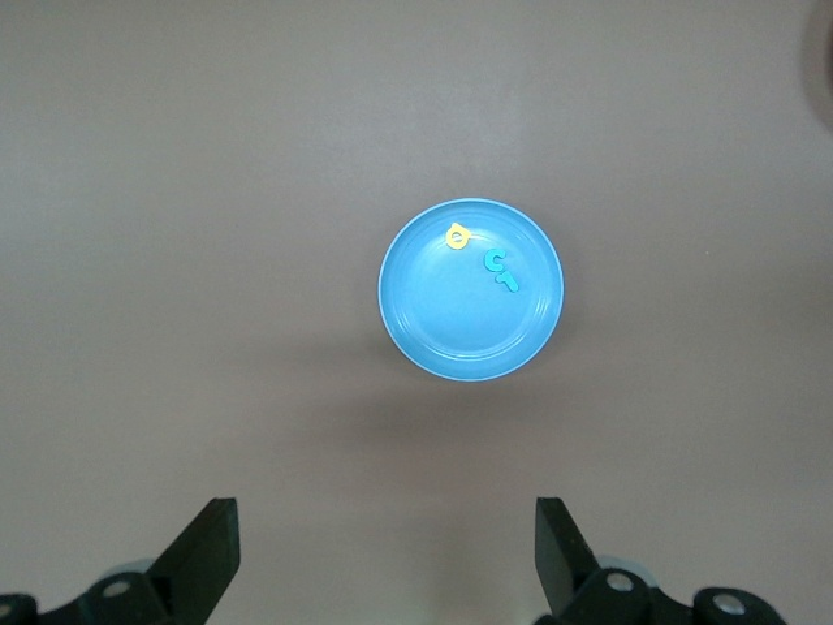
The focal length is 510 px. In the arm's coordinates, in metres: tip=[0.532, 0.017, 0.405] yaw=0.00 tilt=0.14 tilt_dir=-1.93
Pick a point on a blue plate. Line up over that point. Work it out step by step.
Blue plate: at (470, 279)
Going straight down, the gripper lands at: (428, 295)
Offset right in the picture ~ 0.046 m
Offset up in the picture ~ 0.017 m
Picture right, in the arm's axes = (cos(yaw), sin(yaw)) = (cos(0.00), sin(0.00)) = (1.000, 0.000)
Picture up, in the arm's axes = (-sin(yaw), cos(yaw)) = (0.000, 1.000)
Move = offset right * picture right + offset up * picture up = 0.046 * (1.000, 0.000) + 0.017 * (0.000, 1.000) = (0.046, 0.017) m
New position = tip + move = (0.532, 0.017) + (0.046, 0.017) = (0.578, 0.034) m
Distance to move = sqrt(0.046**2 + 0.017**2) = 0.049 m
Lined up before the move (within 0.02 m)? 0.049 >= 0.02, so no
